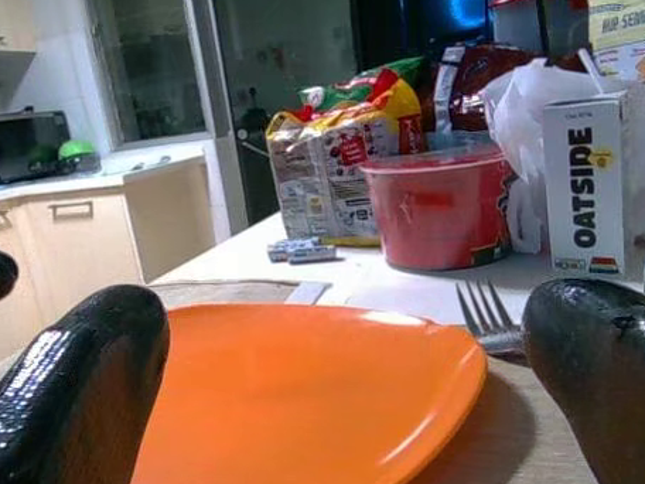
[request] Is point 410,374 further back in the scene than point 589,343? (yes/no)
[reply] yes
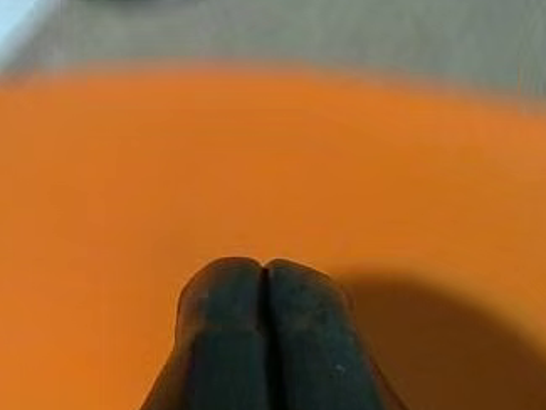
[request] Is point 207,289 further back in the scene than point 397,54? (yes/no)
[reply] no
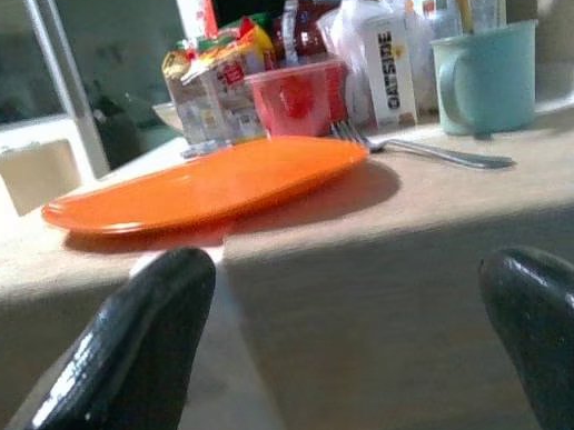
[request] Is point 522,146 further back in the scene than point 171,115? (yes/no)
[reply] no
